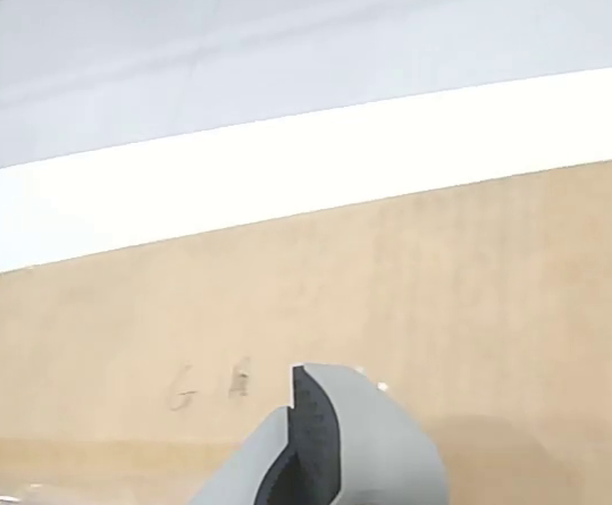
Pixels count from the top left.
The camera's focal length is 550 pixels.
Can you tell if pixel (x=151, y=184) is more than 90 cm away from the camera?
No
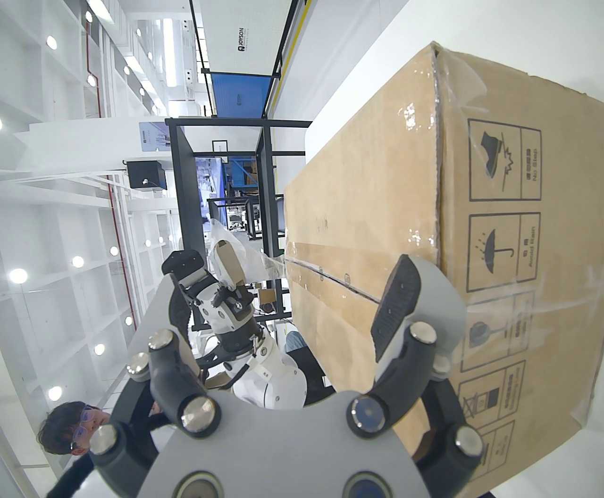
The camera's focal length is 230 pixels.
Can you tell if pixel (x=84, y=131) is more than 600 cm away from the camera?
No
